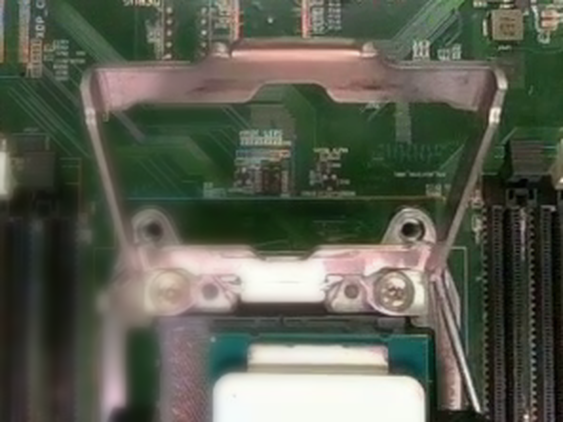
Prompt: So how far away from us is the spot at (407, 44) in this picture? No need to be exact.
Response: 16cm from the camera.

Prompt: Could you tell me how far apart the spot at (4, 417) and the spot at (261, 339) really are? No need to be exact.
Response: 6cm or so.

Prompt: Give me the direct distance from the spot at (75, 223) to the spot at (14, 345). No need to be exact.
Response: About 3cm.

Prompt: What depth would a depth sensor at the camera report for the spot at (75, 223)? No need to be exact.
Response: 16cm.

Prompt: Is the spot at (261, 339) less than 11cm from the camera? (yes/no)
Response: No

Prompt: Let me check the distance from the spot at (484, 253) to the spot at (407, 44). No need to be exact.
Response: The distance is about 5cm.

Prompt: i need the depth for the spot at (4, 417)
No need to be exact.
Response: The spot at (4, 417) sits about 16cm away.

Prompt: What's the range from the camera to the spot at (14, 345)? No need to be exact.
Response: 16cm from the camera.

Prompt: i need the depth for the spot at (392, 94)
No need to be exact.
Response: The spot at (392, 94) sits about 16cm away.

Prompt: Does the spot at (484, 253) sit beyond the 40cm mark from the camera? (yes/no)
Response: No

